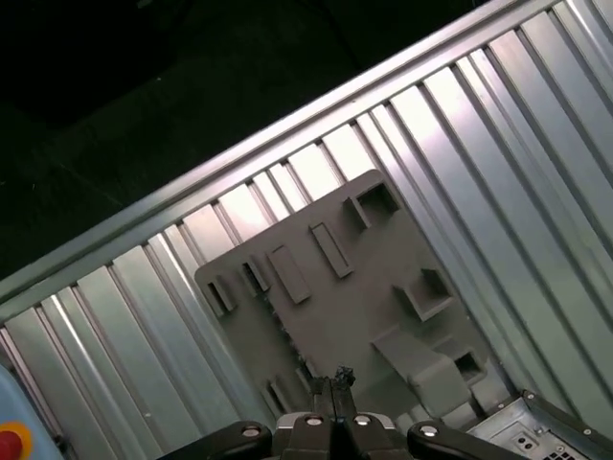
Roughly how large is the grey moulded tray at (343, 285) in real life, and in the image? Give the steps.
Real size: about 21.7 cm
Opposite edges: (287, 219), (399, 415)
Size in the image = sqrt((399 - 287)^2 + (415 - 219)^2) = 226 px
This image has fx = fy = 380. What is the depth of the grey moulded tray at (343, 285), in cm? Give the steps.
Distance = focal length * real size / size in the image = 380 * 21.7 / 226 = 36.5 cm
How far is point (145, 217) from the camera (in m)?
0.37
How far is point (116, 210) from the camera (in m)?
1.17
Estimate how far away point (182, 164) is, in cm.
117.6
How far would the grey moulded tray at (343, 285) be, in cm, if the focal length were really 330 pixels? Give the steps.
Distance = focal length * real size / size in the image = 330 * 21.7 / 226 = 31.7 cm
